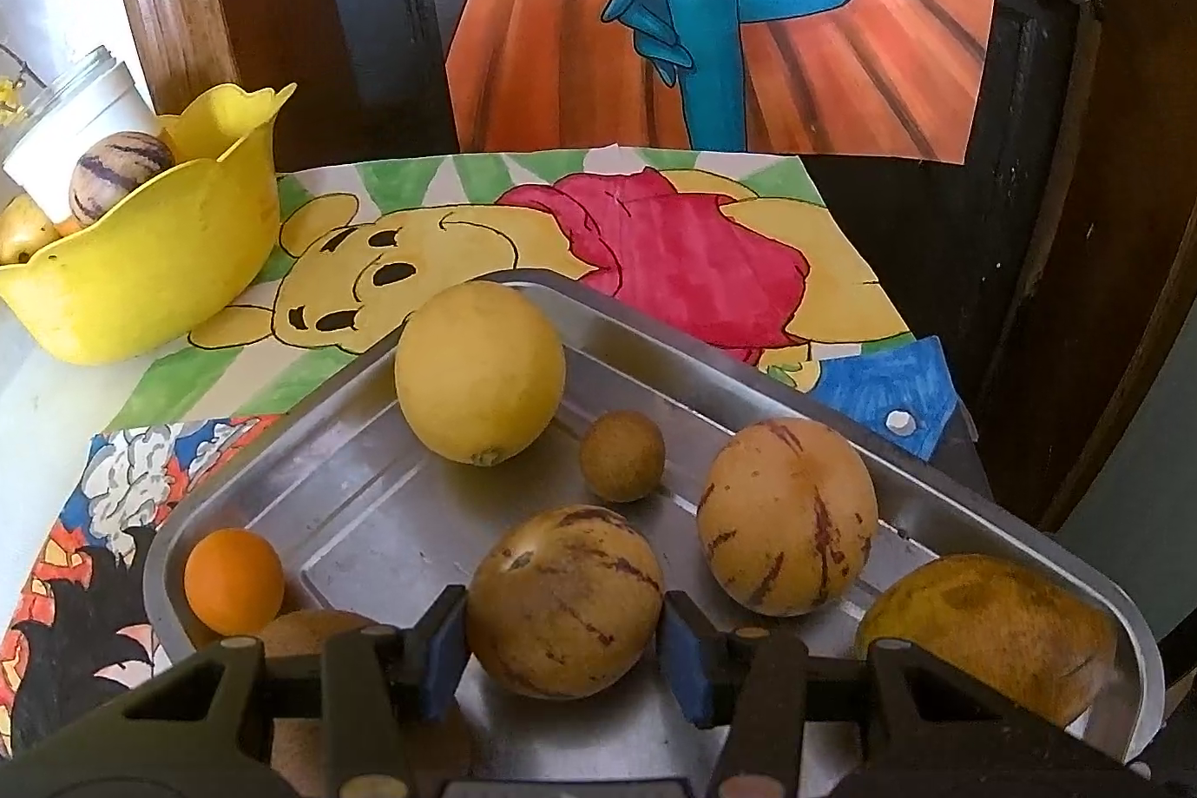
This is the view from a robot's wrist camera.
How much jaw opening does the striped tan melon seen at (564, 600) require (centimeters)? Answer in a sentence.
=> Width-wise, the striped tan melon seen at (564, 600) comes in at 5 cm.
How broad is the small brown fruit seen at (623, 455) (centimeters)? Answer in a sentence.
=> The real-world width of the small brown fruit seen at (623, 455) is close to 3 cm.
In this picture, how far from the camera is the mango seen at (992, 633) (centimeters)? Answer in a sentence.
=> Seen from the camera, the mango seen at (992, 633) lies at a depth of 11 cm.
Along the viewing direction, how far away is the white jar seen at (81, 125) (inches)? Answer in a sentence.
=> The estimated depth of the white jar seen at (81, 125) from the camera is 8 in.
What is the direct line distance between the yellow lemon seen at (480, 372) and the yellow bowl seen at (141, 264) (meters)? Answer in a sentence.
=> The yellow lemon seen at (480, 372) and the yellow bowl seen at (141, 264) sit about 0.19 m from each other.
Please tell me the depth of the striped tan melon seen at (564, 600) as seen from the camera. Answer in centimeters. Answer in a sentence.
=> Relative to the camera, the striped tan melon seen at (564, 600) sits at a depth of 13 cm.
